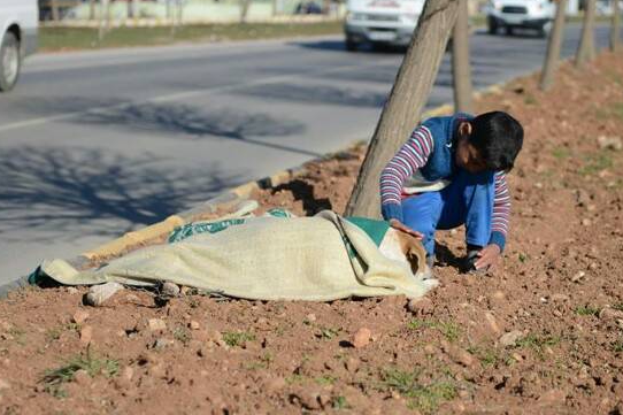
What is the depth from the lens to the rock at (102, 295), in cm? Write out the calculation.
Edge pixels: (87, 303), (117, 282)
Real span parallel to the image plane ≈ 16.2 cm
Span in pixels = √((117 - 87)² + (303 - 282)²) = 37 px
Focal length ≈ 1300 px
Distance = focal length · real span / span in pixels = 1300 · 16.2 / 37 = 569.2 cm
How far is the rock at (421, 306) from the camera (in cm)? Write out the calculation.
Edge pixels: (406, 307), (433, 303)
Real span parallel to the image plane ≈ 12.2 cm
Span in pixels = √((433 - 406)² + (307 - 303)²) = 27 px
Distance = focal length · real span / span in pixels = 1300 · 12.2 / 27 = 587.4 cm
